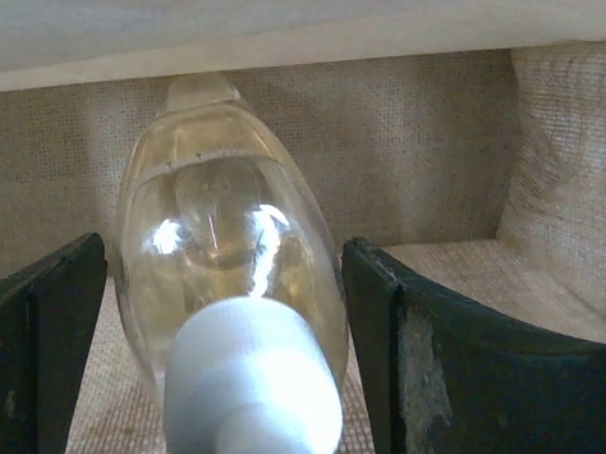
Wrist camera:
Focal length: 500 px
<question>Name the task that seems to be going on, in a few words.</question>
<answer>Grasping a bottle</answer>
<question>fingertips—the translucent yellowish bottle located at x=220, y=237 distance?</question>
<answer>2.9 cm</answer>
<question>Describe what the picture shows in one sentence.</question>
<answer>A clear, yellowish bottle with a white cap sits between two dark gripper fingers, inside what looks like a fabric-lined compartment.</answer>
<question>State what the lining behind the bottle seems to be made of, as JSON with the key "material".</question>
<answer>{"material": "woven fabric"}</answer>
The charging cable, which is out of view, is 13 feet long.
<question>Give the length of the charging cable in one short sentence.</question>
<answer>The charging cable is 13 feet long.</answer>
